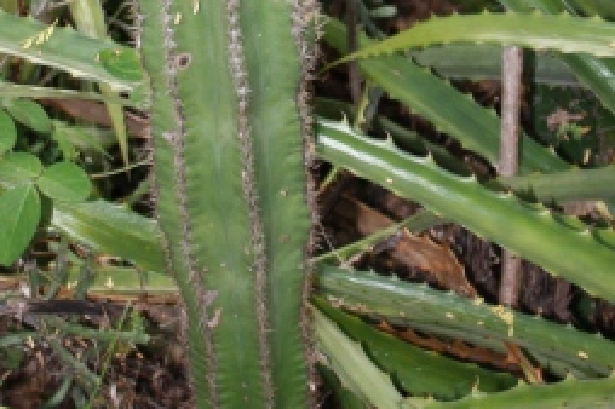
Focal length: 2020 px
**Question:** How far from the camera would you say the small green leaflet located at 15,223 is, in cm? Answer in a sentence.
**Answer:** That's 108.4 cm.

